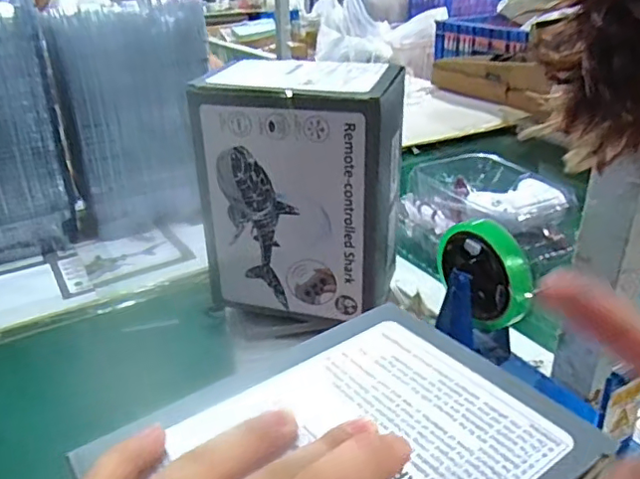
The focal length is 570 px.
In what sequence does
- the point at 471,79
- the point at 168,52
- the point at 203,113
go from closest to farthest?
the point at 203,113, the point at 168,52, the point at 471,79

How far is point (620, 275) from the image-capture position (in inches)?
17.24

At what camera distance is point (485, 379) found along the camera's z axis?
0.22 metres

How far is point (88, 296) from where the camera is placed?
2.251ft

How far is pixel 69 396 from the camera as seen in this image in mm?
543

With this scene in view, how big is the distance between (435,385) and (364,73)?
0.944 ft

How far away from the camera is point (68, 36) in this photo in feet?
2.26

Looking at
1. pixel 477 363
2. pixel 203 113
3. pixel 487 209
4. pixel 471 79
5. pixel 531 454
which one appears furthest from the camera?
pixel 471 79

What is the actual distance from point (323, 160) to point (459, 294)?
17.0cm

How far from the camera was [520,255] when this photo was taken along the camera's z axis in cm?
44.6

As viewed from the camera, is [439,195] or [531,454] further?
[439,195]

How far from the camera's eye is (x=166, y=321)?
0.63m

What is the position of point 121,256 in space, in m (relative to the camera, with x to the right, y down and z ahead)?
(-0.272, 0.024, 0.773)

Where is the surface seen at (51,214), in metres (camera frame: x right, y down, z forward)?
(-0.365, -0.035, 0.759)

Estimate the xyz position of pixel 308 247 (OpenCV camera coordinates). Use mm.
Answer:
(-10, 7, 463)

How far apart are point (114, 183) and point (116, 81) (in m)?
0.14

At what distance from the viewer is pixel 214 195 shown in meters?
0.46

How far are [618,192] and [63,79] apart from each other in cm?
64.4

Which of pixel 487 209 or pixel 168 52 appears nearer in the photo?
pixel 487 209

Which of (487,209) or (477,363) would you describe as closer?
(477,363)

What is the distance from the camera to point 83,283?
0.71m

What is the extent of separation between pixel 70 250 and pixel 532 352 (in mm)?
619
